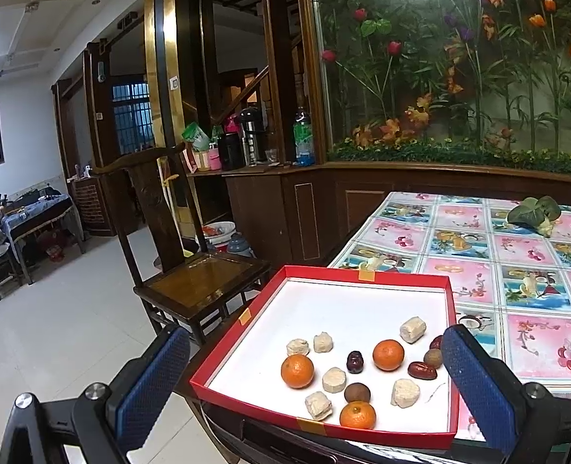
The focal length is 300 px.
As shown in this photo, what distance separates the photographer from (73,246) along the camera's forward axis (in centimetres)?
327.1

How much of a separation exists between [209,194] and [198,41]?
1.242 meters

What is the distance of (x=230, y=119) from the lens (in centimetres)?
208.8

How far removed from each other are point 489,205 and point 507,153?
0.841 metres

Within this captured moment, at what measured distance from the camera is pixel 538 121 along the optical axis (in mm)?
1071

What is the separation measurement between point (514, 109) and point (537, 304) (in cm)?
133.4

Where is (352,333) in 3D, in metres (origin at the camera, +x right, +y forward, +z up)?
(0.080, 0.350, -0.125)

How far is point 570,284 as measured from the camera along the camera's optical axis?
339 millimetres

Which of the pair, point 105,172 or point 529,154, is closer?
point 105,172

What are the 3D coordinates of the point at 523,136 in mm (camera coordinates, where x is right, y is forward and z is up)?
(1206, 1143, 509)

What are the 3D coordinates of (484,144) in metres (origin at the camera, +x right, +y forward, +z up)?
(1.017, 1.273, 0.466)

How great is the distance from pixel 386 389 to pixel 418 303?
0.160 meters

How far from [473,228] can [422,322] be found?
1.393ft

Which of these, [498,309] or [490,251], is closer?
[498,309]

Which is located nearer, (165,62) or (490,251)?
(490,251)

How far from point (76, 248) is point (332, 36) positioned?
3.726m

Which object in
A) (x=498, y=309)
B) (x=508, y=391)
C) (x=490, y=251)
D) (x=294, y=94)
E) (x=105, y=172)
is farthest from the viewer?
(x=294, y=94)

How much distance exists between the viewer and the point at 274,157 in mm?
1861

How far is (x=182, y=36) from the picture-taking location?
1.818 meters

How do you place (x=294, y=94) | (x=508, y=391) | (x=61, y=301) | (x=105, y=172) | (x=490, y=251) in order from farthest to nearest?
(x=61, y=301), (x=294, y=94), (x=105, y=172), (x=490, y=251), (x=508, y=391)

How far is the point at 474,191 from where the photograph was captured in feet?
4.240

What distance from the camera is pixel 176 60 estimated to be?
184.4 centimetres

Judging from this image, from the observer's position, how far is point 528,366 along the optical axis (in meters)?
0.239
